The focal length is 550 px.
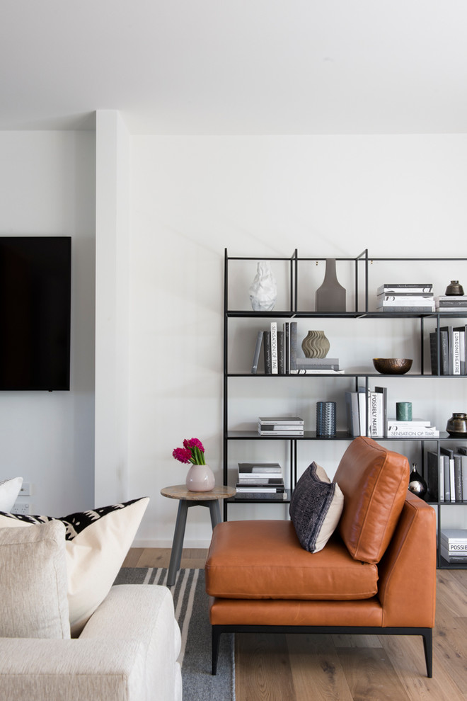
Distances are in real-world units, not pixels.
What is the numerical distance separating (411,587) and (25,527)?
158 centimetres

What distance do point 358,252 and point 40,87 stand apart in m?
2.28

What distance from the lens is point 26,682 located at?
39.8 inches

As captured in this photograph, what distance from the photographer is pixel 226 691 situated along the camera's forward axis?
6.89 ft

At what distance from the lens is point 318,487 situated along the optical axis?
7.85ft

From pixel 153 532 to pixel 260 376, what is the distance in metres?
1.32

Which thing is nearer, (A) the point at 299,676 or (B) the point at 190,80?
(A) the point at 299,676

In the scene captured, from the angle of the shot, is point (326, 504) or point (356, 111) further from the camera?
point (356, 111)

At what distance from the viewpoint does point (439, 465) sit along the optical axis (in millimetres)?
3539

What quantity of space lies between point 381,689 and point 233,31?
2955 millimetres

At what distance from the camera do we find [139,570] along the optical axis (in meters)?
3.36

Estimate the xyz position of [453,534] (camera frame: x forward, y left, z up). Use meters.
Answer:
(3.55, -1.41, -1.18)

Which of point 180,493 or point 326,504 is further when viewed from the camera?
point 180,493

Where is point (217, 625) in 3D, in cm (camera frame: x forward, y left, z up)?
(221, 6, -110)

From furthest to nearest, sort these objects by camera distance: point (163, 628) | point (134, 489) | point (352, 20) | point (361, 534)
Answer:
point (134, 489), point (352, 20), point (361, 534), point (163, 628)

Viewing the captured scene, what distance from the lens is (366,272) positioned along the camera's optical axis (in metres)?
3.64

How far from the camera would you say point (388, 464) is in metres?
2.21

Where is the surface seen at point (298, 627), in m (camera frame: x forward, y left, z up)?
(2.20, -0.26, -1.10)

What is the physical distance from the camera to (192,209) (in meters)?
3.89

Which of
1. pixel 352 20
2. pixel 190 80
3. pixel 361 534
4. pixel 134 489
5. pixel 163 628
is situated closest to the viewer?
pixel 163 628

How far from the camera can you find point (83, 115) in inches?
143

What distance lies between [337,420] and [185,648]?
6.27 ft

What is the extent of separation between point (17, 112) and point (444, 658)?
3.87 m
